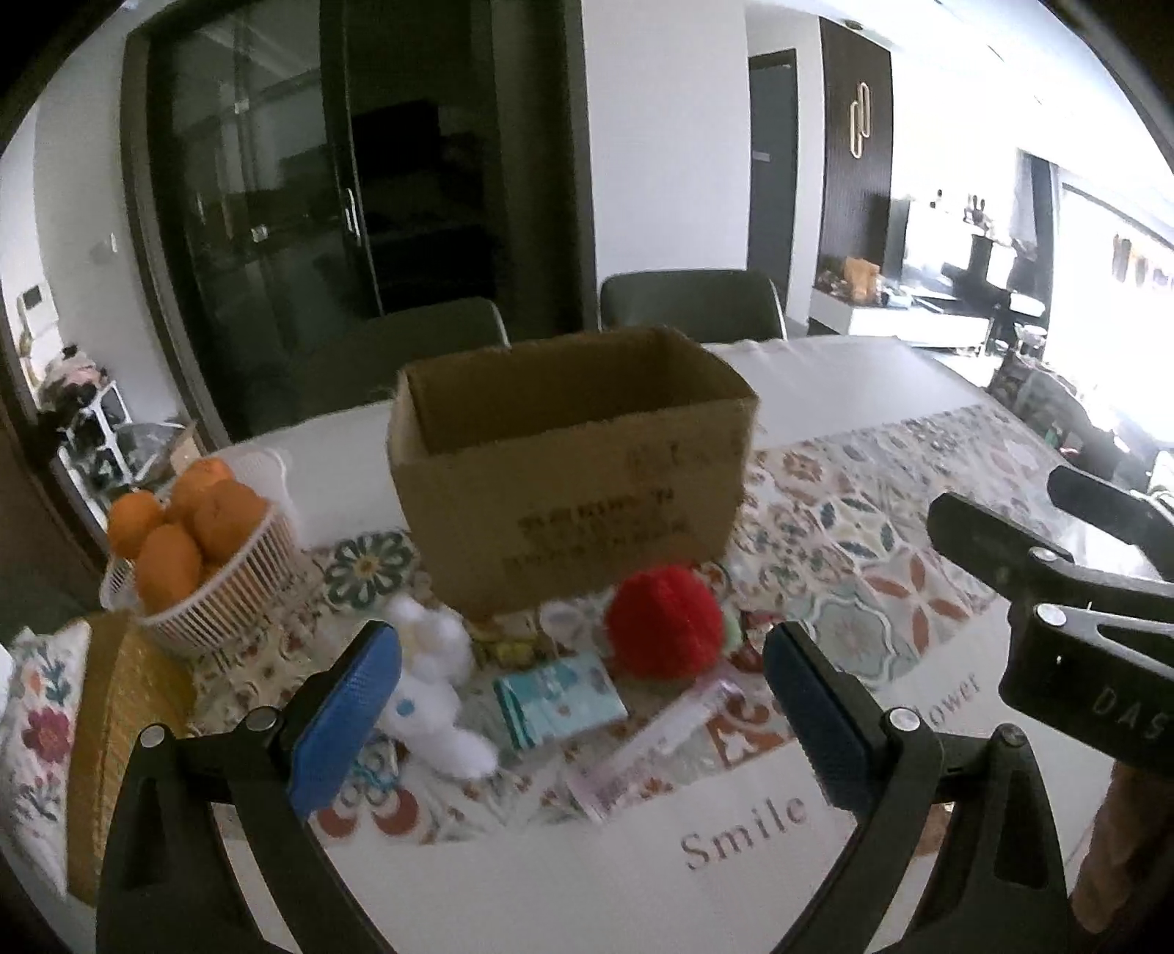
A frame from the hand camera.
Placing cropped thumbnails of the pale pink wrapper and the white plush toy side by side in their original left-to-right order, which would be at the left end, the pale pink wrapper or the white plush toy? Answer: the white plush toy
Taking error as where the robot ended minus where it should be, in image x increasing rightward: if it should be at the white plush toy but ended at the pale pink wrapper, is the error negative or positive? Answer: positive
